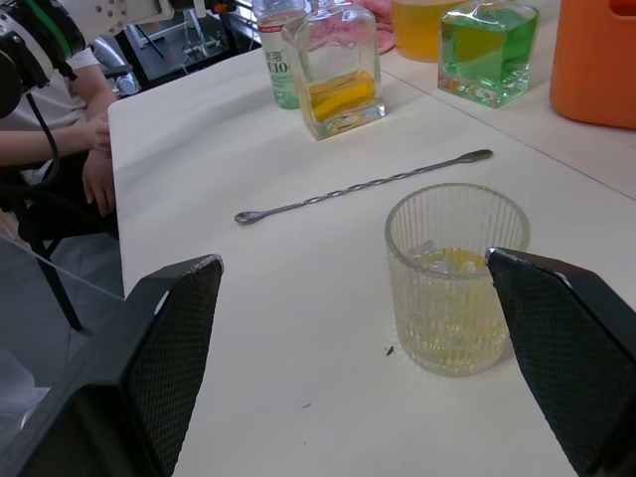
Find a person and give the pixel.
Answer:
(60, 124)

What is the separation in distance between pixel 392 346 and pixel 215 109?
44.9 centimetres

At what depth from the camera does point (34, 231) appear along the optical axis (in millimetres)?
1037

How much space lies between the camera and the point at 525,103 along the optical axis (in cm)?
41.5

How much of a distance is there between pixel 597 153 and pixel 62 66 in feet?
1.686

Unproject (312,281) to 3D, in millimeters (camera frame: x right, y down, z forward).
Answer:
(-2, 35, 294)

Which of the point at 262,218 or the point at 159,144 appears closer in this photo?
the point at 262,218

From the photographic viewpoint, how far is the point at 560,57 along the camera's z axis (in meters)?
0.346

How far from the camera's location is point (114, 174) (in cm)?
48.8

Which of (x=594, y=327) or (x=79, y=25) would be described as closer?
(x=594, y=327)

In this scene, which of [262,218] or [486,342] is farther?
[262,218]

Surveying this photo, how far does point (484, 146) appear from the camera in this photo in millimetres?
375

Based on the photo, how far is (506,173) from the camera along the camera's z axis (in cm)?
34.1

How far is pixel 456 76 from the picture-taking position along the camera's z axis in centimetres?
44.0

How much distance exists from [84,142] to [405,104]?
0.731 m

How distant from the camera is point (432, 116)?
0.433m

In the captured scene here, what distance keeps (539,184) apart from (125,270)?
14.44 inches

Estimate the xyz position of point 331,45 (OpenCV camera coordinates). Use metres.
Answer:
(0.016, -0.192, 0.390)
